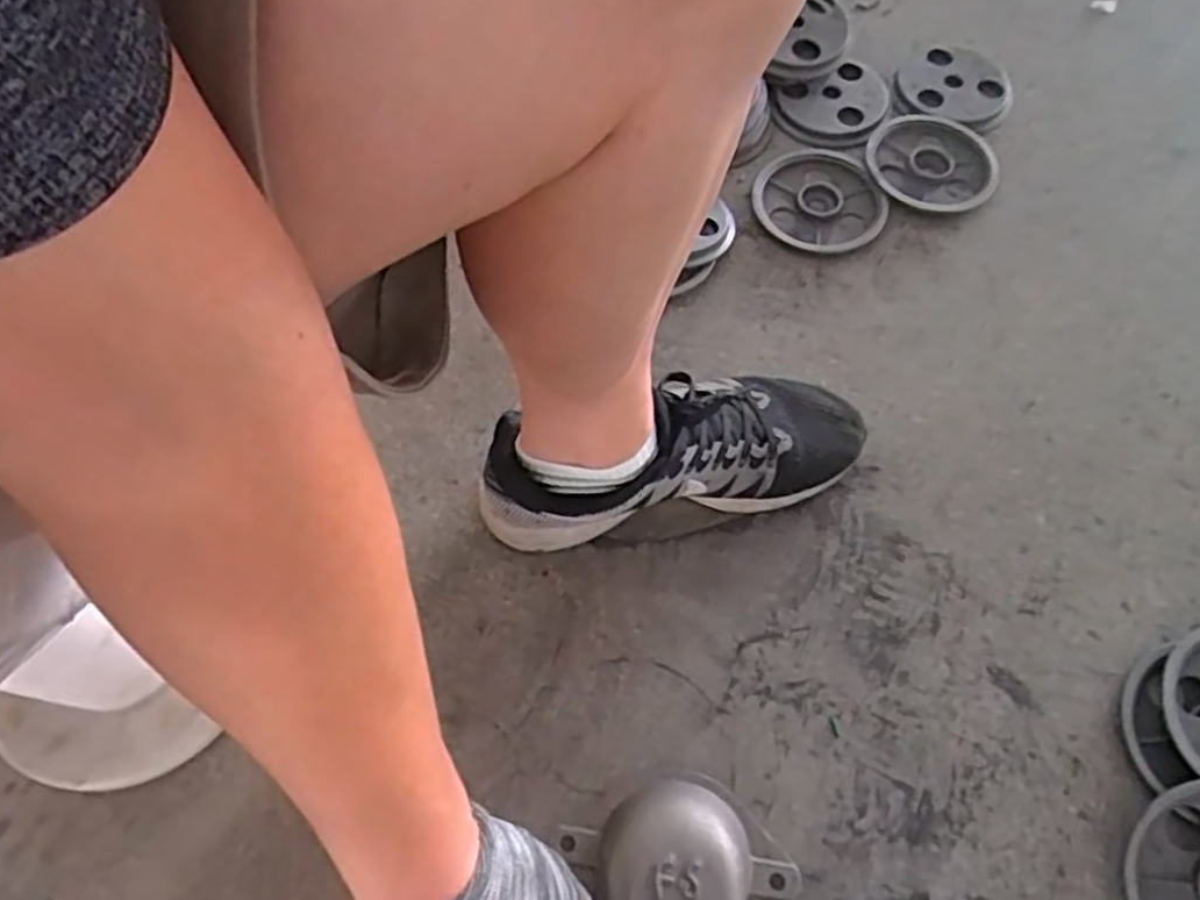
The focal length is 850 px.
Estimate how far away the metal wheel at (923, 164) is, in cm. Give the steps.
Opposite edges: (865, 164), (998, 164)
True size ≈ 12.7 cm
Size in pixels = 998 - 865 = 133 px
Distance from the camera = focal length × true size / size in pixels = 850 × 12.7 / 133 = 81.2 cm
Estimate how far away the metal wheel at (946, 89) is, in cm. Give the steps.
Opposite edges: (896, 70), (1012, 105)
True size ≈ 12.2 cm
Size in pixels = √((1012 - 896)² + (105 - 70)²) = 121 px
Distance from the camera = focal length × true size / size in pixels = 850 × 12.2 / 121 = 85.7 cm
